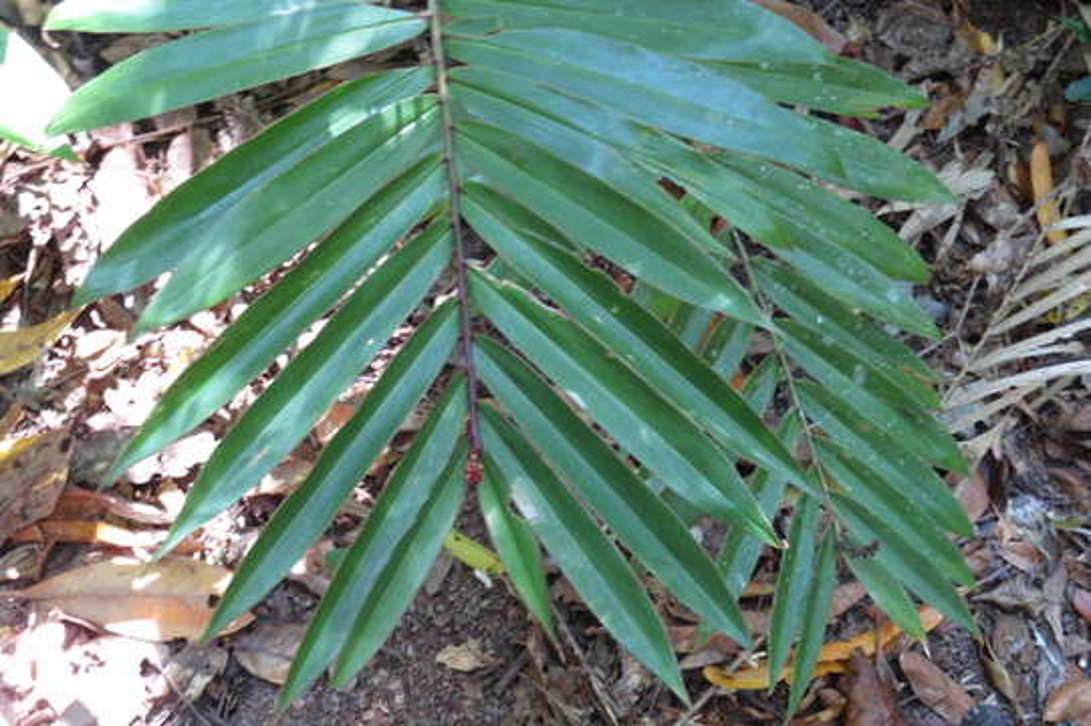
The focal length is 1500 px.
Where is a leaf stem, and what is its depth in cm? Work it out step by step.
Location: (781, 359)
Endpoints: (735, 230), (827, 495)
Size in the image = √((827 - 735)² + (495 - 230)²) = 281 px
Actual size ≈ 17.8 cm
Distance from the camera = focal length · actual size / size in the image = 1500 · 17.8 / 281 = 95.0 cm
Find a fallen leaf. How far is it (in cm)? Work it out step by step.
Location: (825, 656)
Endpoints: (708, 680), (942, 620)
Size in the image = √((942 - 708)² + (680 - 620)²) = 242 px
Actual size ≈ 17.3 cm
Distance from the camera = focal length · actual size / size in the image = 1500 · 17.3 / 242 = 107.2 cm
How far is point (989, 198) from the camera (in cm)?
125.0
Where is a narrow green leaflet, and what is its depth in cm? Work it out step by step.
Location: (654, 93)
Endpoints: (452, 41), (839, 162)
Size in the image = √((839 - 452)² + (162 - 41)²) = 405 px
Actual size ≈ 21.5 cm
Distance from the camera = focal length · actual size / size in the image = 1500 · 21.5 / 405 = 79.6 cm
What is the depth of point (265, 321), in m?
0.767
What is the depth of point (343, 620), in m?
0.783
